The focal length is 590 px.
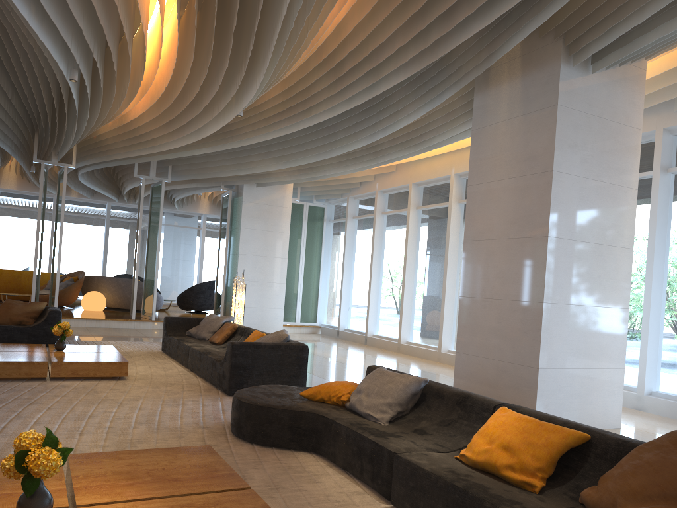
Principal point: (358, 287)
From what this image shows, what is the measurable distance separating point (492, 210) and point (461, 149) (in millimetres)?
4788

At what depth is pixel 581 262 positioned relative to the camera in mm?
5762

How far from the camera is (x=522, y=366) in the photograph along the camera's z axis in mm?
5709

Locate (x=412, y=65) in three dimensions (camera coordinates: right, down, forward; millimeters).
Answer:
(553, -2306, 6073)

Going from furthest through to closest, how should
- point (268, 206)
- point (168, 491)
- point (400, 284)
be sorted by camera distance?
point (268, 206), point (400, 284), point (168, 491)

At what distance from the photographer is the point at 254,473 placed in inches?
149

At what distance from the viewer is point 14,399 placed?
17.6 ft

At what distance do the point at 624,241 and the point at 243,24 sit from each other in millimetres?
5004

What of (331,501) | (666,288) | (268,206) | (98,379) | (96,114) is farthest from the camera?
(268,206)

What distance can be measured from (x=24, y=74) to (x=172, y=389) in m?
5.87

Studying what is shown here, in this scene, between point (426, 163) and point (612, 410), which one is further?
point (426, 163)

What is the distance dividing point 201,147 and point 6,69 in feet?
10.5

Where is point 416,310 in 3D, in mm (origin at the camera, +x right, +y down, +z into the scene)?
(1175, 464, 12004)

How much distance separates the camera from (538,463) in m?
2.98

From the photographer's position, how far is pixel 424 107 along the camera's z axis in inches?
290

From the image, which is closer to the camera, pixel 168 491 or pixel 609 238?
pixel 168 491

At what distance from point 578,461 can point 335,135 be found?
7.57 meters

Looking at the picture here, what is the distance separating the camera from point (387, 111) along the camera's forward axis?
8131 mm

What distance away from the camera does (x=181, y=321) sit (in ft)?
30.9

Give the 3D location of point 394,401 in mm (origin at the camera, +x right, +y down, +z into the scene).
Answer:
(256, 819, 4215)

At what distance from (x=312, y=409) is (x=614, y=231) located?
3.67m

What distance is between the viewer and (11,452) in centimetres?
387
